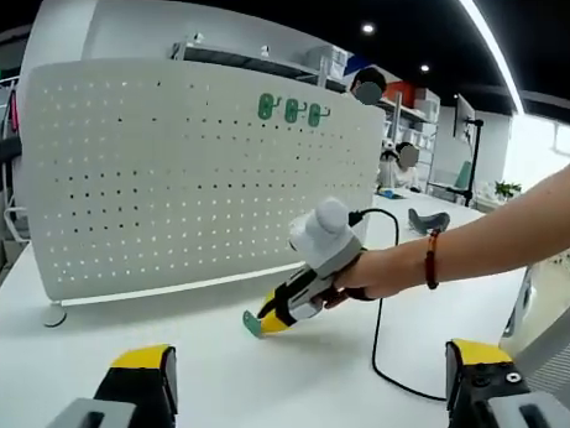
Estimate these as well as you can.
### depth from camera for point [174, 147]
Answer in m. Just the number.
0.36

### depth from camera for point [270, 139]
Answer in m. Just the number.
0.44

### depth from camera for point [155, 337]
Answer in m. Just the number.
0.30

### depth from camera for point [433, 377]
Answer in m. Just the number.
0.26

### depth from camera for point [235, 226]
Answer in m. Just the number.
0.45

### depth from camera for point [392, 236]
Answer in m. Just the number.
0.81

